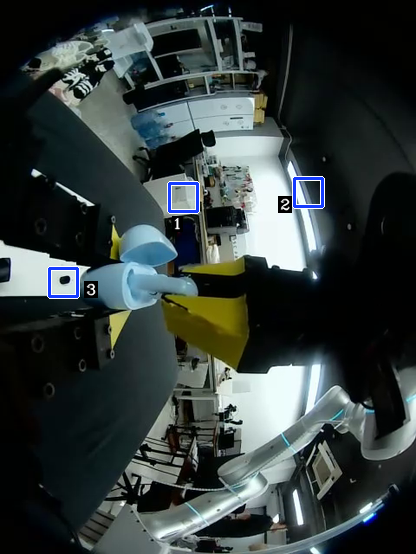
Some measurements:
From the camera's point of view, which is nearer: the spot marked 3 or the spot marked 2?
the spot marked 3
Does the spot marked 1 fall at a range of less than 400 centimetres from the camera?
yep
